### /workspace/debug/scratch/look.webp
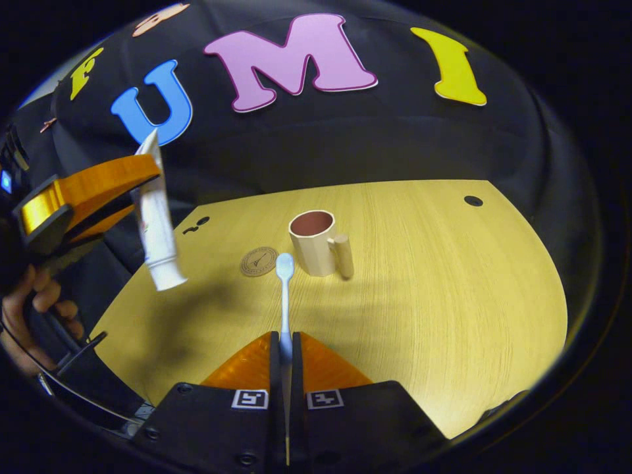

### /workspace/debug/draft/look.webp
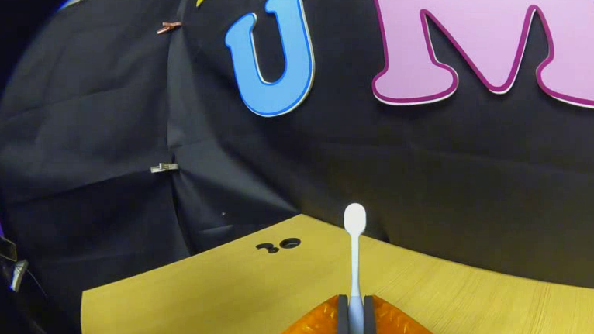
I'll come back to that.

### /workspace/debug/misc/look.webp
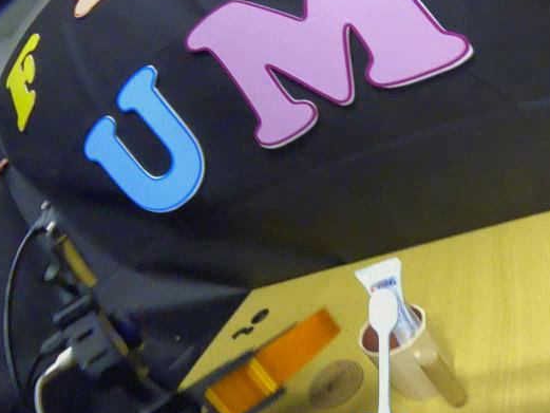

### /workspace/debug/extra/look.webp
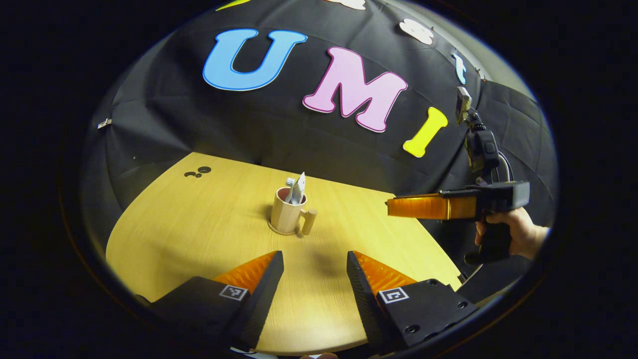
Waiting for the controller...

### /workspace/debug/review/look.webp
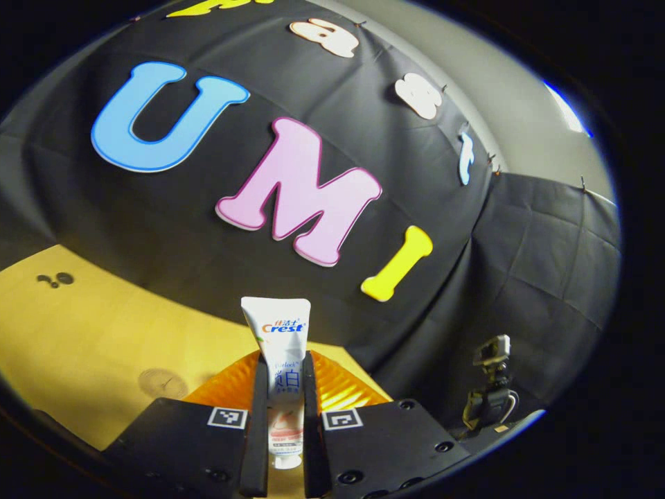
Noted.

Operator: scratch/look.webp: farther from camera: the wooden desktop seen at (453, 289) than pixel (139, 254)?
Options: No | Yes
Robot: No
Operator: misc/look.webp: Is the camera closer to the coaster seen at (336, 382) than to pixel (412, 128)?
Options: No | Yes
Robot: Yes
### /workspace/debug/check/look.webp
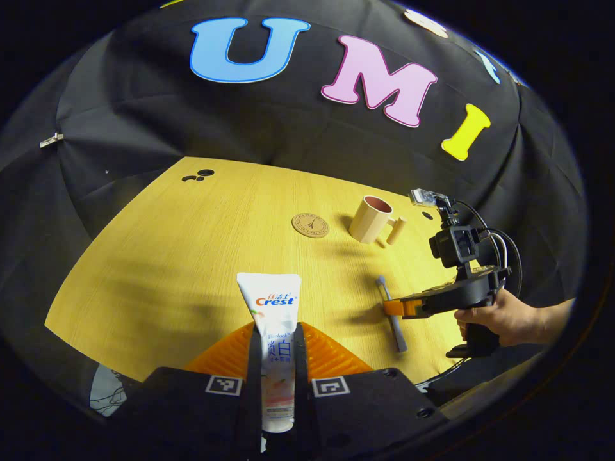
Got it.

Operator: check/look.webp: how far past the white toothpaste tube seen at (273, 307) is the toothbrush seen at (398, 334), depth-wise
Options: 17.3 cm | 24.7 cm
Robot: 17.3 cm
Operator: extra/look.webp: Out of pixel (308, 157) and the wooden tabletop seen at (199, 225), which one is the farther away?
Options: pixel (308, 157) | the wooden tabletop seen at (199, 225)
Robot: pixel (308, 157)
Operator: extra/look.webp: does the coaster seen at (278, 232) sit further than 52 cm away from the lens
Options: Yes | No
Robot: No
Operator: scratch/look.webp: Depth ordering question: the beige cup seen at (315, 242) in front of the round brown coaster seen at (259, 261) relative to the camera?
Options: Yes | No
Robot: Yes
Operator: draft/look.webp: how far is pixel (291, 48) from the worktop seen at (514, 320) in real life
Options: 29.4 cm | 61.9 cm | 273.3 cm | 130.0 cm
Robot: 61.9 cm
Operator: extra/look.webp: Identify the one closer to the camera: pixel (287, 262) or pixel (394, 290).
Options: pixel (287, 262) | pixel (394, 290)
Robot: pixel (394, 290)
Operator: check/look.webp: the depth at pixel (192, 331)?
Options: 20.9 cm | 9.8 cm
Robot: 20.9 cm
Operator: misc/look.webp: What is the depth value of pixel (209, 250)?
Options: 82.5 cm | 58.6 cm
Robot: 82.5 cm
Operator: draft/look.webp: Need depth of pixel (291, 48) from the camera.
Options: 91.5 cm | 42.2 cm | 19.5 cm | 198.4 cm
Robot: 42.2 cm
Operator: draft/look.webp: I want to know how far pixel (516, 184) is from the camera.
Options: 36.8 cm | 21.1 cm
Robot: 21.1 cm
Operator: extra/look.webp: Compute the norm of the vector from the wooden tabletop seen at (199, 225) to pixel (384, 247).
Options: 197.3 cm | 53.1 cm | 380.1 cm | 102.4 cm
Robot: 53.1 cm
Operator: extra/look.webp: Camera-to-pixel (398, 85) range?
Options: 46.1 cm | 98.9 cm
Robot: 46.1 cm
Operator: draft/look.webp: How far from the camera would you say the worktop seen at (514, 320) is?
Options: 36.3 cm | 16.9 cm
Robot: 16.9 cm
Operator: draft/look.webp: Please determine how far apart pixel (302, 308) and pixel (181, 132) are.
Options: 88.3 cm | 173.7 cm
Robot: 88.3 cm
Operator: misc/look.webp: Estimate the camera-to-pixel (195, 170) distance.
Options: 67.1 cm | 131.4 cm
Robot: 67.1 cm
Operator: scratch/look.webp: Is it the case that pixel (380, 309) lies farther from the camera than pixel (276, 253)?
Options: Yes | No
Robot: No
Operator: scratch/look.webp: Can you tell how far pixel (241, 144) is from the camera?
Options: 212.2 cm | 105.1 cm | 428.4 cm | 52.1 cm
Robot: 52.1 cm
